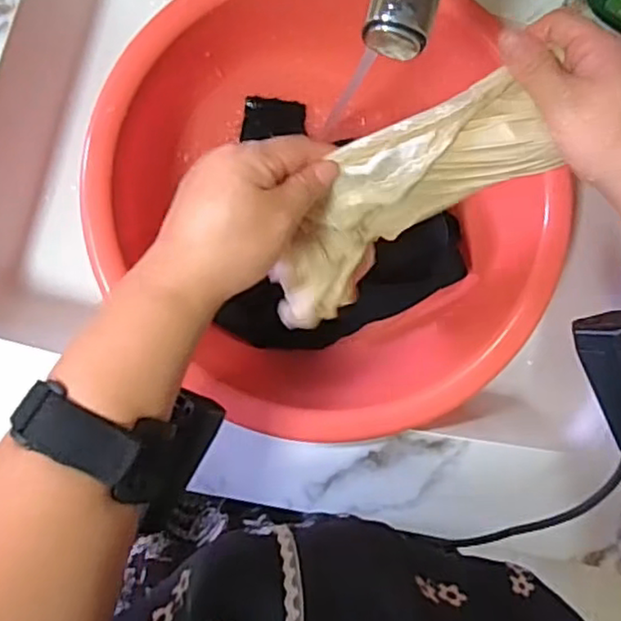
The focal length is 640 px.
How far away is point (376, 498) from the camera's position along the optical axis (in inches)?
19.63

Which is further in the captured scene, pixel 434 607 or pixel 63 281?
pixel 63 281

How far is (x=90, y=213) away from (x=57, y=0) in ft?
0.60

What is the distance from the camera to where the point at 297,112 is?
1.808ft

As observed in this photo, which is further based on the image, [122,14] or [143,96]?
[122,14]

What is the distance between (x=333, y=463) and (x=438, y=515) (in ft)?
0.29

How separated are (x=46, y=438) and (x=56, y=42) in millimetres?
348

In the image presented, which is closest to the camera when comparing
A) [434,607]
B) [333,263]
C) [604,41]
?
[604,41]

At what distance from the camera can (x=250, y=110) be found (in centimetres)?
54.4

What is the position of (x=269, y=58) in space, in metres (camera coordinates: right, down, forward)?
(-0.036, -0.219, 0.528)

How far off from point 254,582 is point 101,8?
0.45 meters

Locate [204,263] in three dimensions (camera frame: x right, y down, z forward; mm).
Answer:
(-51, -24, 309)

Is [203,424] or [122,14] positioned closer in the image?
[203,424]

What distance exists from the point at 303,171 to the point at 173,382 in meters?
0.13

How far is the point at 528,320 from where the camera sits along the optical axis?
492 millimetres

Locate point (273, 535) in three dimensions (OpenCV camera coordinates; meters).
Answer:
(-0.020, 0.119, 0.380)

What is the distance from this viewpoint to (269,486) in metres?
0.48

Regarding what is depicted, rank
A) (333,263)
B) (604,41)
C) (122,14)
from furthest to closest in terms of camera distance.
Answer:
1. (122,14)
2. (333,263)
3. (604,41)

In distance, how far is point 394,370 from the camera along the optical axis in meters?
0.52

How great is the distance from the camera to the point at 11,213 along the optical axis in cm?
50.4

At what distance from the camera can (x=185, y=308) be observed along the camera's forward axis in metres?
0.31

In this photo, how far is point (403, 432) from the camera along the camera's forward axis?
19.59 inches
